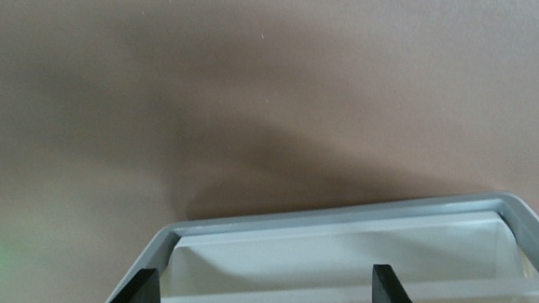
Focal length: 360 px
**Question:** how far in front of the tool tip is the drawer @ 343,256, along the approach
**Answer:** The drawer @ 343,256: 10.3 cm.

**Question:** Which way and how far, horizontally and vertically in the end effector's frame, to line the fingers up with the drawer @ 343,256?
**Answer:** Shift 4.9 cm right and 3.6 cm down.

